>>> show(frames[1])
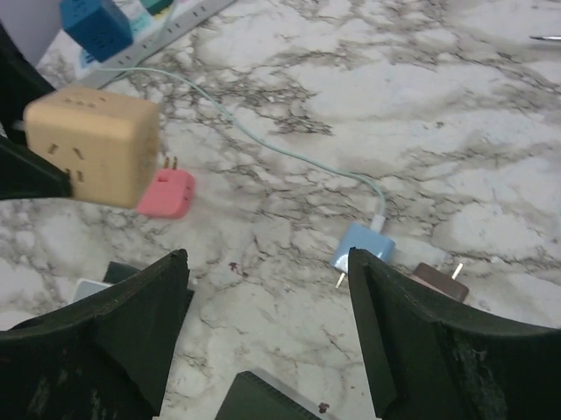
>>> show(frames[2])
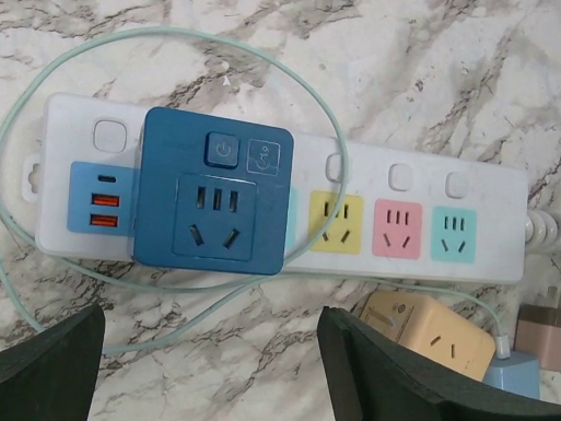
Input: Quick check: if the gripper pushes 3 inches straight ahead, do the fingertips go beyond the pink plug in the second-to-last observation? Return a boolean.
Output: False
